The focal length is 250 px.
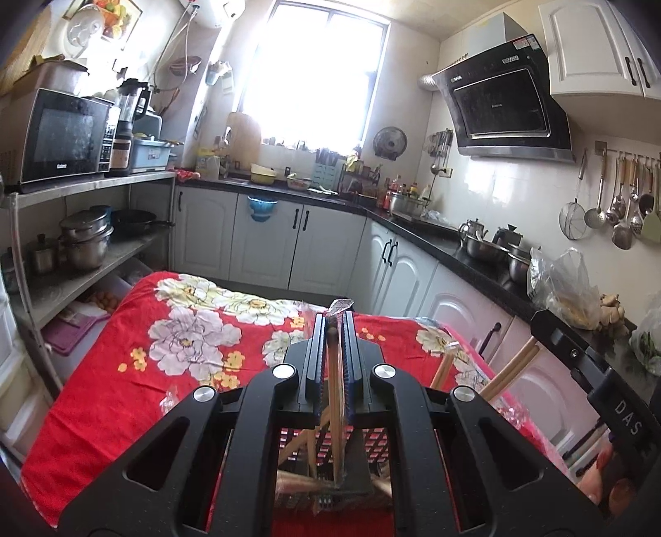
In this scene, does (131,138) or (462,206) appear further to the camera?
(462,206)

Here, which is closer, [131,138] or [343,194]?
[131,138]

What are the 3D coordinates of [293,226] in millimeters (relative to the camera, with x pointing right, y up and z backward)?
(-220, 224, -1540)

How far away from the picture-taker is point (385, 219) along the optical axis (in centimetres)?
129.5

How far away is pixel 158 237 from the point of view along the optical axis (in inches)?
47.17

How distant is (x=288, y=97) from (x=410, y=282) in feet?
5.945

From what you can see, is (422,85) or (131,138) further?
(422,85)

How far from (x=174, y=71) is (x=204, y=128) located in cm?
59.3

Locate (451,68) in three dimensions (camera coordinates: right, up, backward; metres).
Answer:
(0.700, 1.125, -1.023)

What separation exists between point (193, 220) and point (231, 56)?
4.748 feet

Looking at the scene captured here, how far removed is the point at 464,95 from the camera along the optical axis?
110.3cm

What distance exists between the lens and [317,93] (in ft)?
6.021

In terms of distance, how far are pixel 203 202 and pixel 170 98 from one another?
0.855m

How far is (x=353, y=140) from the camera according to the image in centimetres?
200.4

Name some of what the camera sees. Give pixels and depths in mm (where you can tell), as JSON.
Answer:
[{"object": "dark counter", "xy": [453, 248]}, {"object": "red floral cloth", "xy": [145, 372], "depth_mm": 271}, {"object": "holder run white cabinets", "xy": [268, 239], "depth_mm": 1542}]

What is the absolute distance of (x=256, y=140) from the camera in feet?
5.920

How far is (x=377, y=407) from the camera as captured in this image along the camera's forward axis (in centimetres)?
6.6

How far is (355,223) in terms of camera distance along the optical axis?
1.601 m
